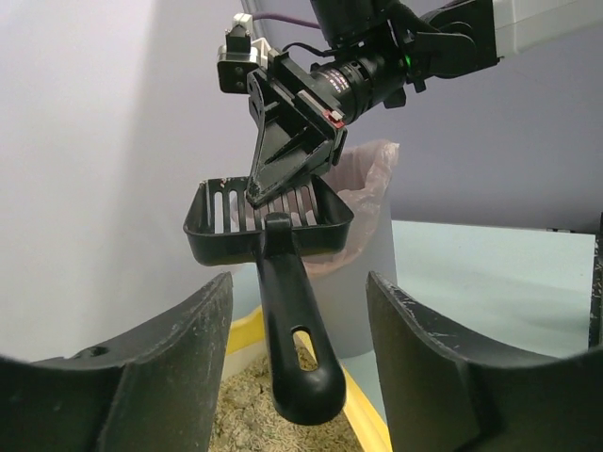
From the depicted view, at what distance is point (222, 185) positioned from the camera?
28.4 cm

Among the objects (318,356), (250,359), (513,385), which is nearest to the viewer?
(513,385)

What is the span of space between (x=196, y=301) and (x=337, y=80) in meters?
0.260

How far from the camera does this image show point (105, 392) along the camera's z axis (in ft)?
0.197

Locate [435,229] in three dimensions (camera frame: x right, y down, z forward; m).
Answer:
(0.301, 0.001, 0.845)

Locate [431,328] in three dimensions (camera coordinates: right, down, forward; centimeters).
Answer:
(3.1, 2.4, 8.9)

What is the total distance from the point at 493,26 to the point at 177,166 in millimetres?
645

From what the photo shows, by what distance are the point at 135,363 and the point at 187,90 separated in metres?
0.820

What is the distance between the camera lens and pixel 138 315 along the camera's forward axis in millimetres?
741

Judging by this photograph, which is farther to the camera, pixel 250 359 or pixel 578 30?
pixel 250 359

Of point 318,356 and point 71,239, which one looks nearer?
point 318,356

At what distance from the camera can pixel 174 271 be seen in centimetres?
79.9

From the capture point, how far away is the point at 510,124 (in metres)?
0.731

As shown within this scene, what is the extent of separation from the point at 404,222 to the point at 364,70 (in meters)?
0.623

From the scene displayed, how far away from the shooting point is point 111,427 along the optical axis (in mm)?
62

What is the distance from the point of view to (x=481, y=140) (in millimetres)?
777

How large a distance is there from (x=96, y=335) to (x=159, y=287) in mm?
146

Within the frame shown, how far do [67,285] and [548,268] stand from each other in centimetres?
84.0

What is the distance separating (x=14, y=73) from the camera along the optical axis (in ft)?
1.827

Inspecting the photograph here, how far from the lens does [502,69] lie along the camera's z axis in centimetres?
68.6

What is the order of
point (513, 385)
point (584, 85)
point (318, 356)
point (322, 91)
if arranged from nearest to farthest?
point (513, 385) → point (318, 356) → point (322, 91) → point (584, 85)

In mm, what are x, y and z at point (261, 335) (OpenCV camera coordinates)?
(-65, 159, 549)

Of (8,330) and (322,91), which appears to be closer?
(322,91)
